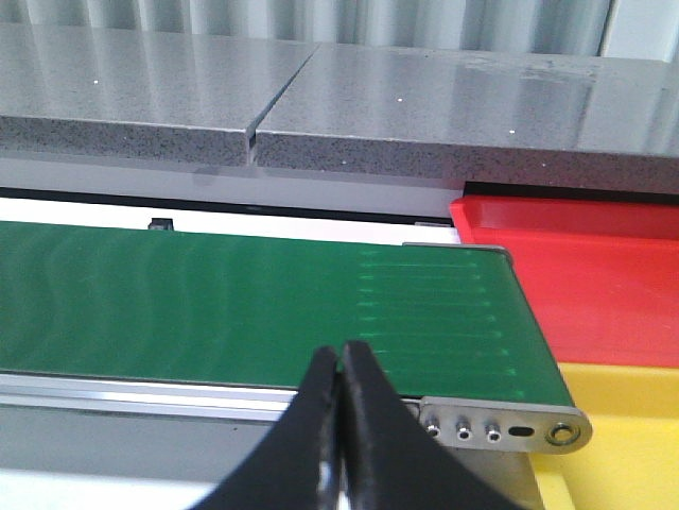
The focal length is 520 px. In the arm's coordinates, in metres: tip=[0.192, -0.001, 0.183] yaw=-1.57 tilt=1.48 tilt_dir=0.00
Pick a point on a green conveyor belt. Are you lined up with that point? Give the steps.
Green conveyor belt: at (256, 308)
Going straight down, the gripper lands: below the image
Gap right in the image ≈ -0.046 m
Gap up in the image ≈ 0.167 m
Image right, in the arm's axes = (cos(yaw), sin(yaw)) = (cos(-1.57), sin(-1.57)) = (0.001, -1.000)
Image up, in the arm's axes = (-sin(yaw), cos(yaw)) = (1.000, 0.001)
Move = gap right * image right + gap up * image up = -0.046 * (0.001, -1.000) + 0.167 * (1.000, 0.001) = (0.167, 0.046) m
Goal = tip + move = (0.192, -0.001) + (0.167, 0.046) = (0.359, 0.045) m
Distance to move = sqrt(0.167^2 + 0.046^2) = 0.173 m
Lined up (within 0.02 m)? 0.173 >= 0.02, so no
